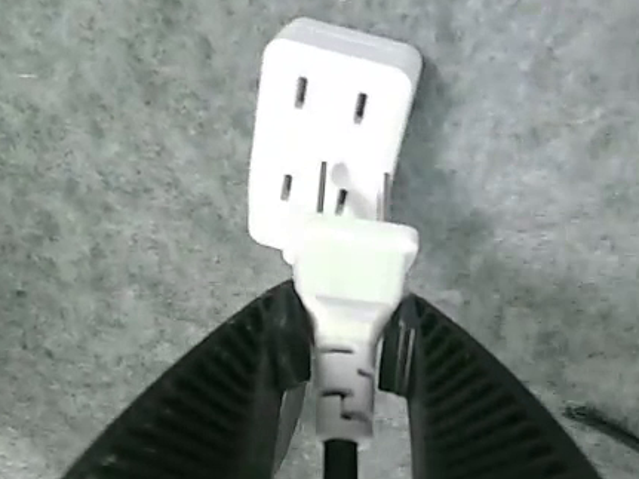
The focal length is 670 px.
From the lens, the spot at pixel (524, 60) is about 13.3 cm away.
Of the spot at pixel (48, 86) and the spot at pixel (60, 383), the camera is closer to the spot at pixel (48, 86).
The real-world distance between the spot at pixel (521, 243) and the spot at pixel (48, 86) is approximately 12.0 cm.
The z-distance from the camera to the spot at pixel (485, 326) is 17.2 cm.
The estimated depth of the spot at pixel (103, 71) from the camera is 16.1 cm.
